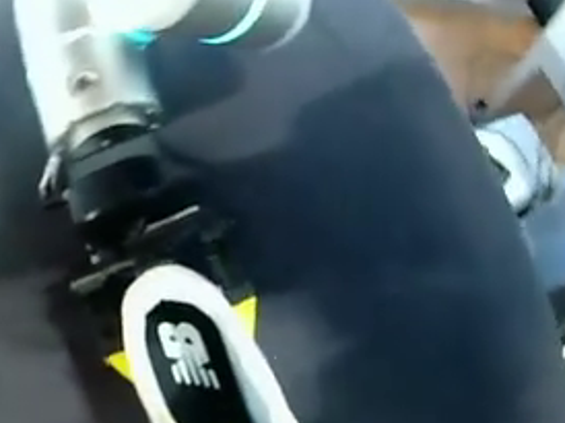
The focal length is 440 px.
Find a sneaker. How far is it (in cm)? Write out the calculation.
Pixel: (203, 378)
Edge pixels: (148, 412), (260, 351)
Size in the image = √((260 − 148)² + (412 − 351)²) = 128 px
Real size ≈ 8.4 cm
Distance = focal length × real size / size in the image = 440 × 8.4 / 128 = 28.9 cm
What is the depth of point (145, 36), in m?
0.32
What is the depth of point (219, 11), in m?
0.29
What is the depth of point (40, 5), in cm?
29.1
